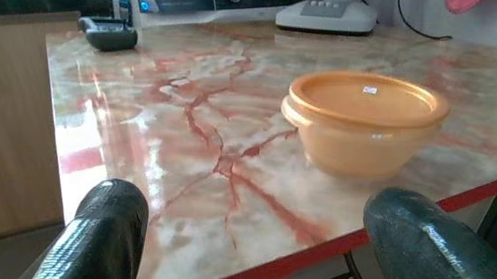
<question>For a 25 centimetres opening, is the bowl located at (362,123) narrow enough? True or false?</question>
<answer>true</answer>
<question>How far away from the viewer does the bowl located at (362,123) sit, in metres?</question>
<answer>0.241 metres</answer>
